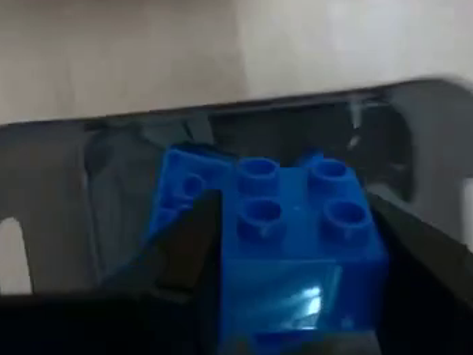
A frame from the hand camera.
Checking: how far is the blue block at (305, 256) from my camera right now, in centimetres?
Approximately 7.9 centimetres.

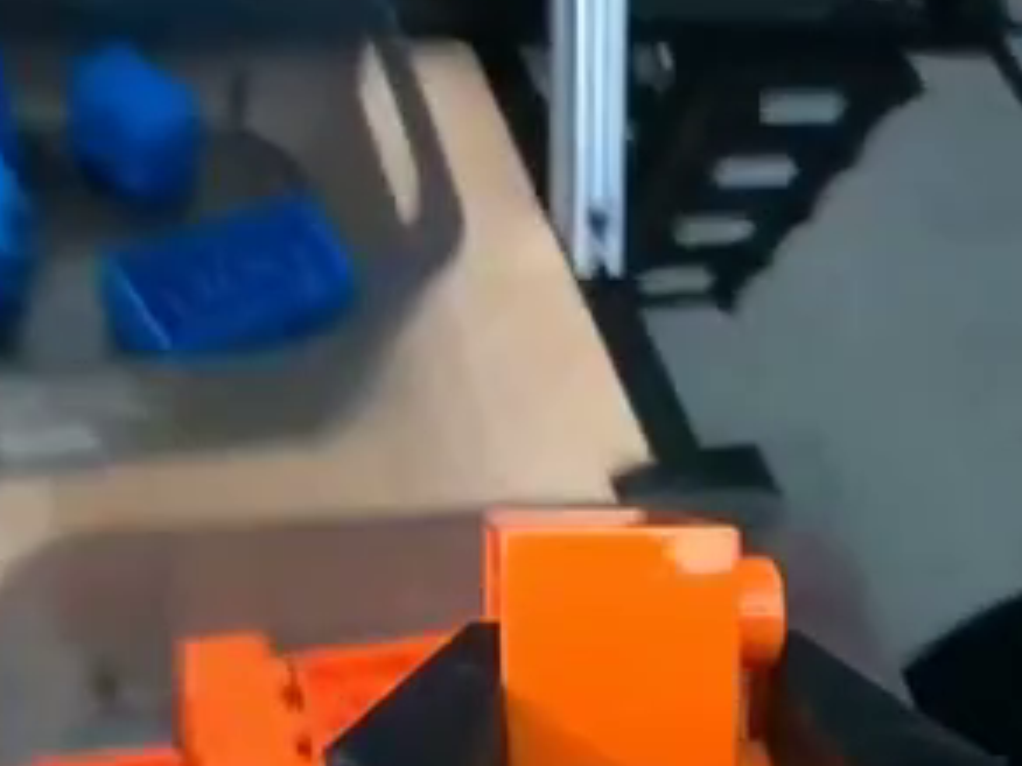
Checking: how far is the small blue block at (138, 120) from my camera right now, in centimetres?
Approximately 32.5 centimetres.

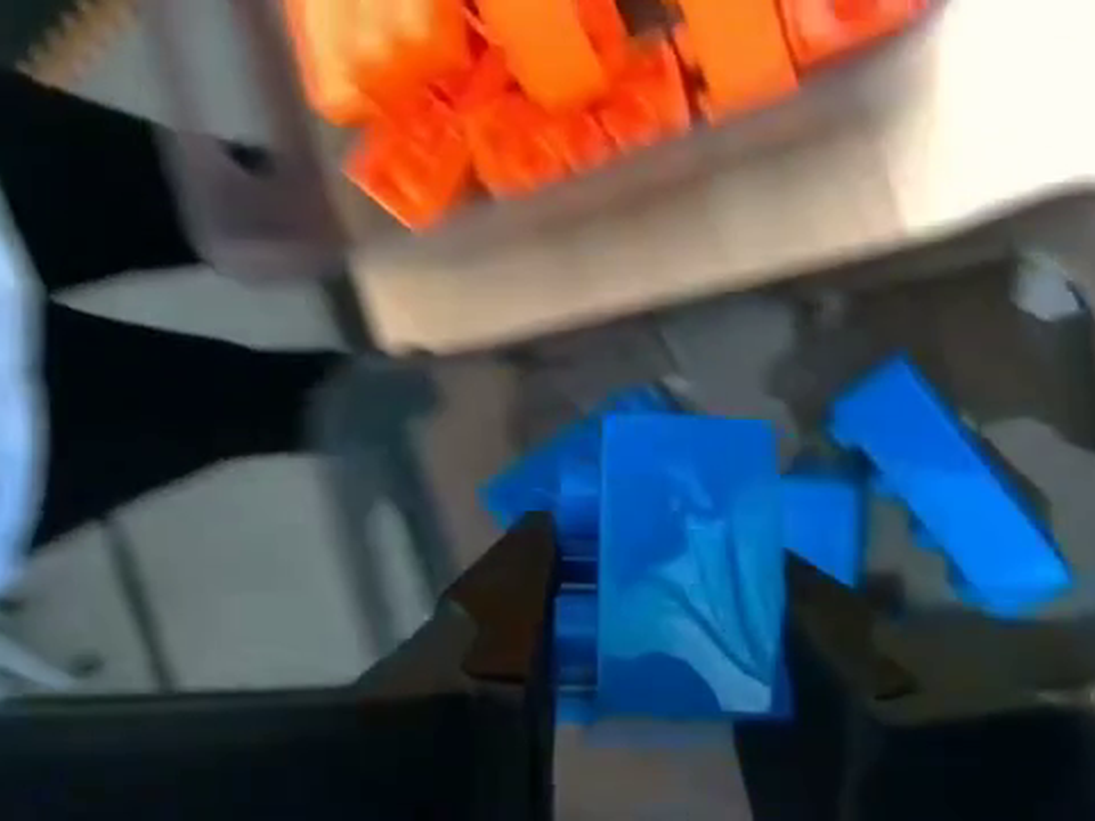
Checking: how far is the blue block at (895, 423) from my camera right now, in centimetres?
Approximately 17.8 centimetres.

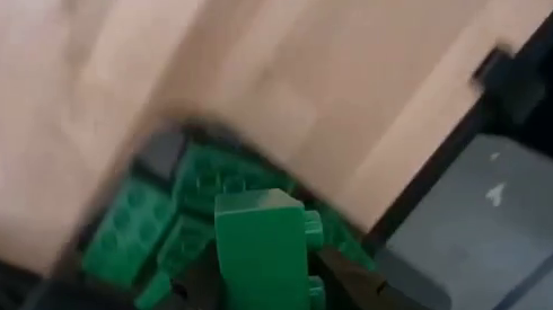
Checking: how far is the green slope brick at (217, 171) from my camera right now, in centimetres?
Approximately 20.1 centimetres.

